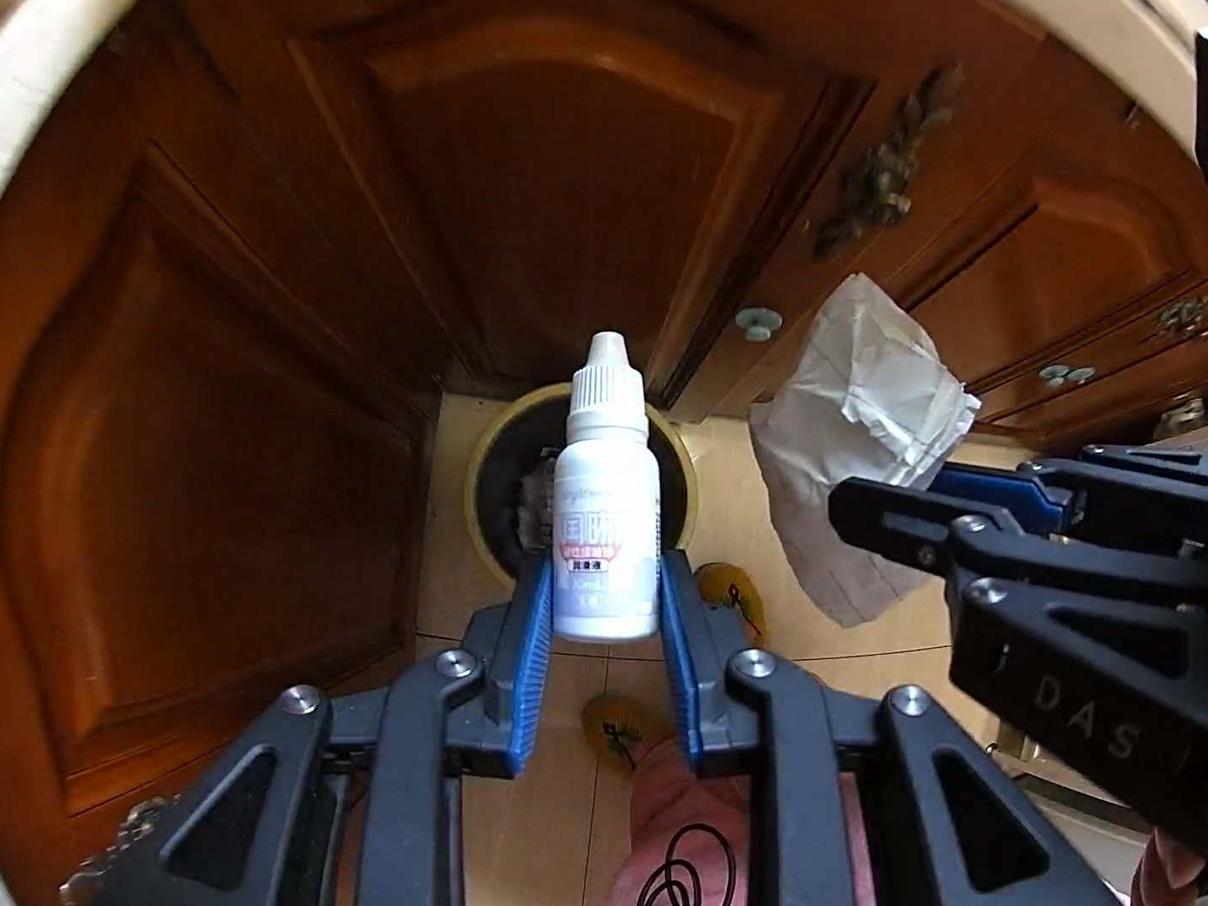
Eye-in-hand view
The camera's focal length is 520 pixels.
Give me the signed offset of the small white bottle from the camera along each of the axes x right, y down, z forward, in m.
-0.001, 0.023, 0.111
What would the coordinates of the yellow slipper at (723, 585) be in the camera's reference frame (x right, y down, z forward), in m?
0.161, 0.225, 0.702
